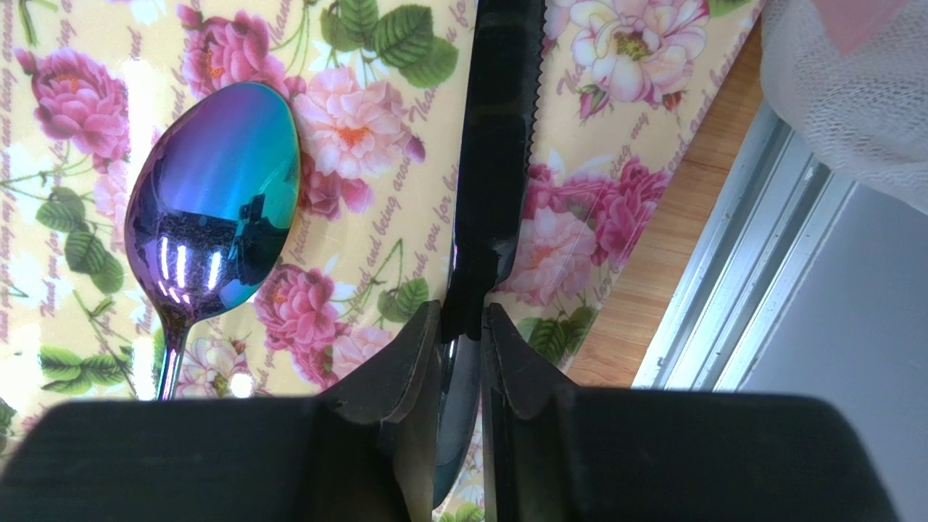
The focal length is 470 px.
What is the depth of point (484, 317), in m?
0.133
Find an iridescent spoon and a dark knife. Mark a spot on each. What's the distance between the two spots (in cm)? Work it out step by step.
Iridescent spoon: at (215, 196), depth ≈ 12.3 cm
Dark knife: at (496, 130), depth ≈ 12.6 cm
Difference across the image ≈ 7.6 cm
Depth difference = 12.6 − 12.3 = 0.3 cm
Total distance = √(difference across the image² + depth difference²) = √(7.6² + 0.3²) = 7.6 cm
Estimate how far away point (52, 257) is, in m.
0.158
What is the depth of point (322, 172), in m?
0.139
